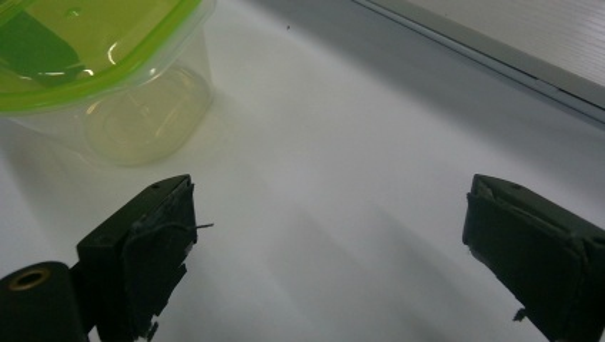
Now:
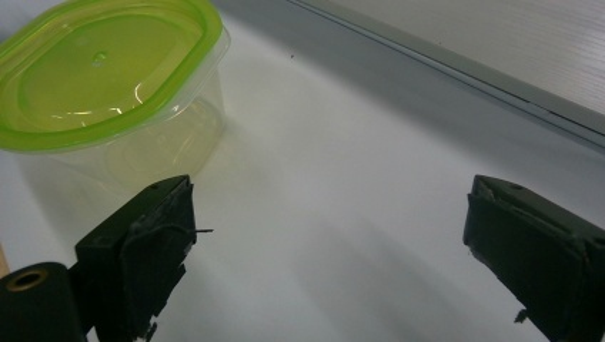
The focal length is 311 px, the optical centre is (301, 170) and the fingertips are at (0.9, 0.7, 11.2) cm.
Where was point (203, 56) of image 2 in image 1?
[184, 17]
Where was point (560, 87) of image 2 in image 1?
[571, 63]
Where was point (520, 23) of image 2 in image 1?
out of view
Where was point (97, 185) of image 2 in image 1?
[75, 157]
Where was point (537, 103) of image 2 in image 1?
[546, 80]
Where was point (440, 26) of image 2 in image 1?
out of view
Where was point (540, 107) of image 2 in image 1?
[549, 84]
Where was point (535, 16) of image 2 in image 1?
out of view
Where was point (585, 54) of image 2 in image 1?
[598, 28]
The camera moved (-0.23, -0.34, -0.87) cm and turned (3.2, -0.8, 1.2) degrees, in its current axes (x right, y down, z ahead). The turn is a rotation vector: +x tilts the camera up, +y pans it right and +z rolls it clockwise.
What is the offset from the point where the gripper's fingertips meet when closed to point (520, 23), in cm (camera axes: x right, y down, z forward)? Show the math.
In image 1: out of view, so can't triangulate
Depth by eye ≈ 18.2 cm
Right of the camera = (x − centre x) × depth / focal length = (520 − 301) × 18.2 / 311 = 12.8 cm
Down from the camera = (y − centre y) × depth / focal length = (23 − 170) × 18.2 / 311 = -8.6 cm
From the fingertips = (right, down, depth) − fingertips = (12.8, -8.6, 18.2) − (0.9, 0.7, 11.2) = (11.9, -9.3, 7.0) cm
Would the fingertips close on that exact spot? no
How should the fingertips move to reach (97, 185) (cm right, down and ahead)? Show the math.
In image 1: (75, 157)
Lens distortion: small, but the shift is too small to rely on once the turn is undone
Depth by eye ≈ 17.1 cm
Right of the camera = (x − centre x) × depth / focal length = (97 − 301) × 17.1 / 311 = -11.2 cm
Down from the camera = (y − centre y) × depth / focal length = (185 − 170) × 17.1 / 311 = 0.8 cm
From the fingertips = (right, down, depth) − fingertips = (-11.2, 0.8, 17.1) − (0.9, 0.7, 11.2) = (-12.1, 0.1, 5.9) cm
Would the fingertips close on that exact spot? no
